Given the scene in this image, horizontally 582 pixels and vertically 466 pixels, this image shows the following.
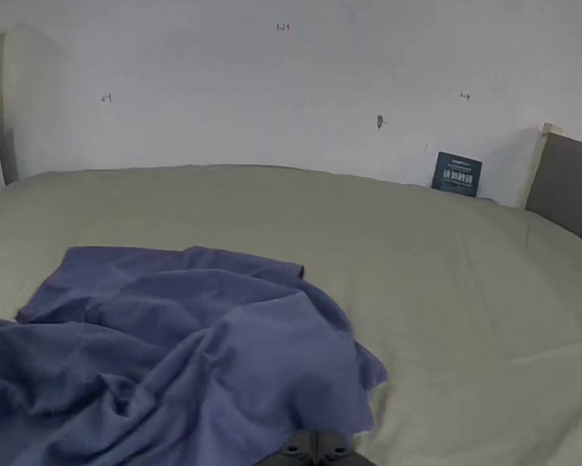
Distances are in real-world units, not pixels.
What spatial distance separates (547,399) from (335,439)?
0.274 m

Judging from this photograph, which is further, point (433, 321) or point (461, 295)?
point (461, 295)

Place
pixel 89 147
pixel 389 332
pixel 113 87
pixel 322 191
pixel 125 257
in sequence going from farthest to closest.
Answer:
1. pixel 89 147
2. pixel 113 87
3. pixel 322 191
4. pixel 125 257
5. pixel 389 332

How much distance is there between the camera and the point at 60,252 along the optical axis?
0.399m

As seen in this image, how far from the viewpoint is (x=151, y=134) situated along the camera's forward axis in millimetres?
999

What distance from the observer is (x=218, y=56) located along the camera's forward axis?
0.882m

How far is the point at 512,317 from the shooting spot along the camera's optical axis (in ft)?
0.983

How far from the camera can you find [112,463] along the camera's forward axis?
134 mm

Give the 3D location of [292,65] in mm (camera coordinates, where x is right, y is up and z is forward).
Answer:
(-8, 539, 880)

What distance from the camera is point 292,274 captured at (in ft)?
1.052

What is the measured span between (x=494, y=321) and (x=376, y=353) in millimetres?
172

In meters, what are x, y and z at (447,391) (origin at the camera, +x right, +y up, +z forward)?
(0.137, -0.134, 0.211)

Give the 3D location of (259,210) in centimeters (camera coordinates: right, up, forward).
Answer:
(-6.0, 4.4, 56.9)

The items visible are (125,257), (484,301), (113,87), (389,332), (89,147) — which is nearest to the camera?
(389,332)

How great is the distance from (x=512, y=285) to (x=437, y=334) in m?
0.206

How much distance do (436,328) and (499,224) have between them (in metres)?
0.504

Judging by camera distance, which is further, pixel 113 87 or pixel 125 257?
pixel 113 87

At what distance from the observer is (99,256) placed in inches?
14.60

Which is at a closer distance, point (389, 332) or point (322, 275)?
point (389, 332)

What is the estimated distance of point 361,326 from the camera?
287 millimetres

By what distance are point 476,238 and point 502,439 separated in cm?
43.8

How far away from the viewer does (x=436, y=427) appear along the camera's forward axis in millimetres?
180

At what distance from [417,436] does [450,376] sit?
7.6 cm
